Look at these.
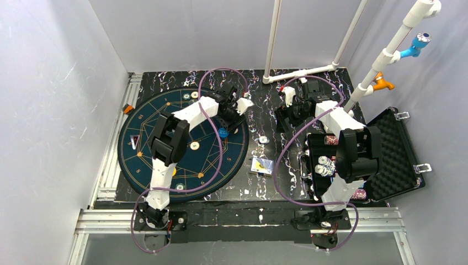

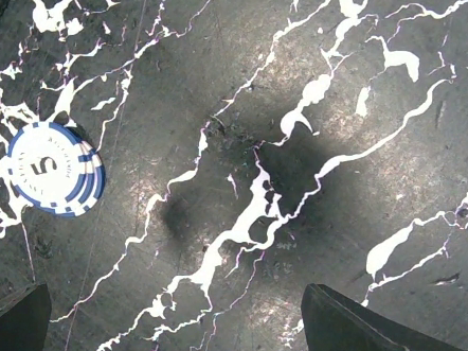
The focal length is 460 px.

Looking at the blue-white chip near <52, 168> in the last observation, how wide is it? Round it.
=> 0.04 metres
